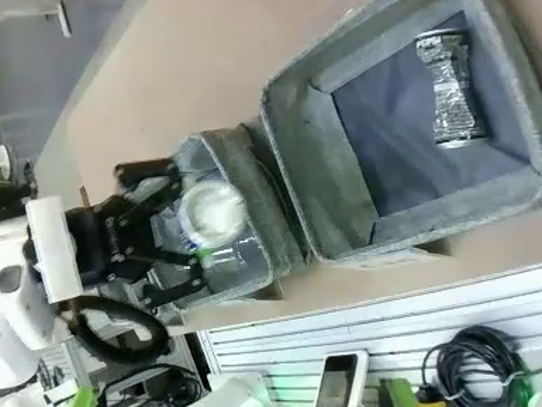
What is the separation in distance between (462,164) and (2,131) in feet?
18.51

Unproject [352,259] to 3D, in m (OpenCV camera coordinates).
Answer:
(0.089, 0.060, 0.540)

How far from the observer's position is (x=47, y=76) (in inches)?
144.17

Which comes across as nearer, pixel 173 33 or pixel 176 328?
pixel 173 33

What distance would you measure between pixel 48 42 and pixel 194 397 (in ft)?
9.23

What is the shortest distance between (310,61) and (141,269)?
286 millimetres

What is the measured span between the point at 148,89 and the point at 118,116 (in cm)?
15.1

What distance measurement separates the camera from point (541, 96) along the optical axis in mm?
386

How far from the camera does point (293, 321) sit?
3.173 feet

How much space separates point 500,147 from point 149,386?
2611 mm

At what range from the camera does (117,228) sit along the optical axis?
43.1cm

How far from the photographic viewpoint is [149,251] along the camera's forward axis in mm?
437

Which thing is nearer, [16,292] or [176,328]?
[16,292]

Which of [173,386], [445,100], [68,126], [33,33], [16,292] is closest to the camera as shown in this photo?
[16,292]

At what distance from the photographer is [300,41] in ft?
2.04

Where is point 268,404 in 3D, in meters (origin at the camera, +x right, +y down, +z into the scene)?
(-0.002, 0.446, 1.064)

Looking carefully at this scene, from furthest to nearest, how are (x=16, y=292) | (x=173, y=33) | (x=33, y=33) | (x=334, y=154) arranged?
(x=33, y=33) > (x=173, y=33) > (x=334, y=154) > (x=16, y=292)

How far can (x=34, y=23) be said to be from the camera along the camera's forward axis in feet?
12.02

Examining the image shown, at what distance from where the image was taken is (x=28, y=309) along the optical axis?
37.1 cm

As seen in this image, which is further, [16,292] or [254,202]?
[254,202]

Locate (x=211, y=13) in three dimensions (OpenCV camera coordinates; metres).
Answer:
(-0.086, -0.290, 0.731)

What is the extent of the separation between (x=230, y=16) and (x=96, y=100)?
511 millimetres

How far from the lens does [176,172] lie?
1.500 feet
